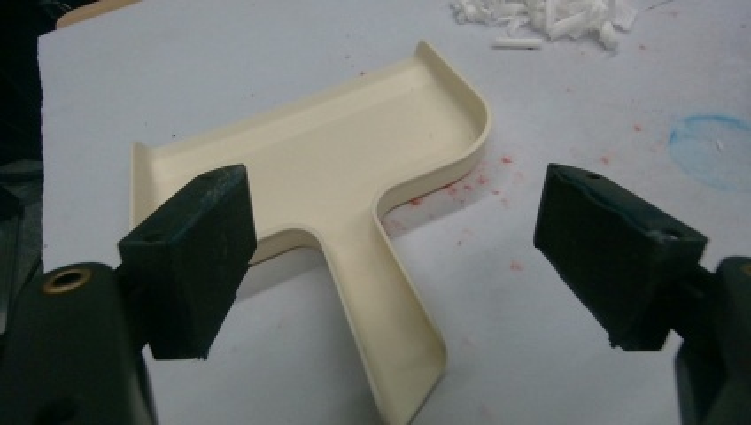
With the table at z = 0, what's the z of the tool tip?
0.061 m
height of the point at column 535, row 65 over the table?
0.000 m
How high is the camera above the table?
0.146 m
